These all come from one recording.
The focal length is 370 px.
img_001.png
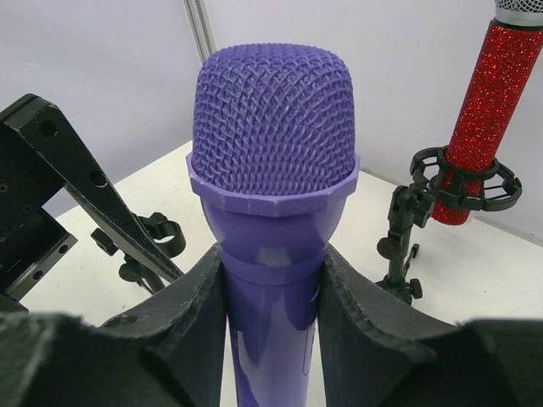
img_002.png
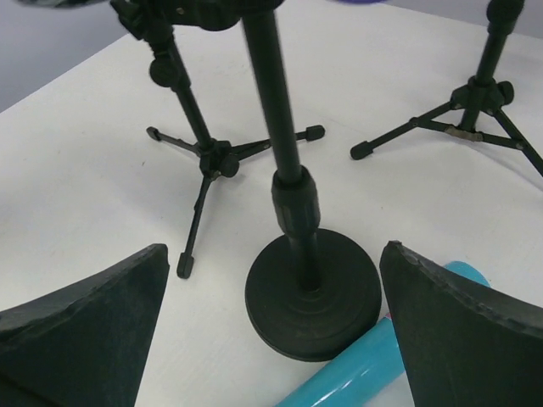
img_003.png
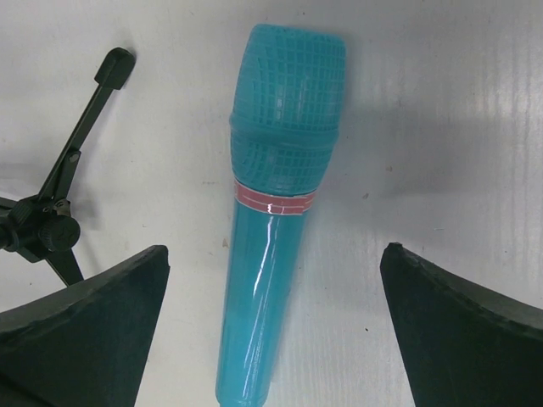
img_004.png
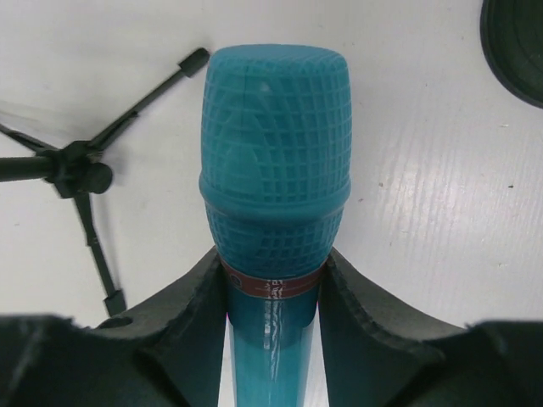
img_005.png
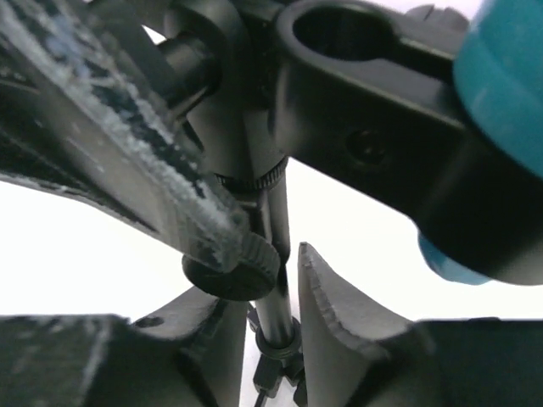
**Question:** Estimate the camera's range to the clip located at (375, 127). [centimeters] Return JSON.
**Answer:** {"value_cm": 4.8}

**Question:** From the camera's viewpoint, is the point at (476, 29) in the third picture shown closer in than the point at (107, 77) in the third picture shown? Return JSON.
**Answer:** {"value": true}

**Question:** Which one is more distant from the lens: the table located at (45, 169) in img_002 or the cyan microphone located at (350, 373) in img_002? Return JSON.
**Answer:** {"value": "table"}

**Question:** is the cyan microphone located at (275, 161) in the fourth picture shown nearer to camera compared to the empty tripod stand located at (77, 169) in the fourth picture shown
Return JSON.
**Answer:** {"value": true}

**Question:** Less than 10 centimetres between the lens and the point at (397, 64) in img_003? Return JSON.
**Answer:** {"value": false}

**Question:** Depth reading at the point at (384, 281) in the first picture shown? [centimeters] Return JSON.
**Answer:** {"value_cm": 39.0}

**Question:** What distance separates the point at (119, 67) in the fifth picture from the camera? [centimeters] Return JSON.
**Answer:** {"value_cm": 4.0}

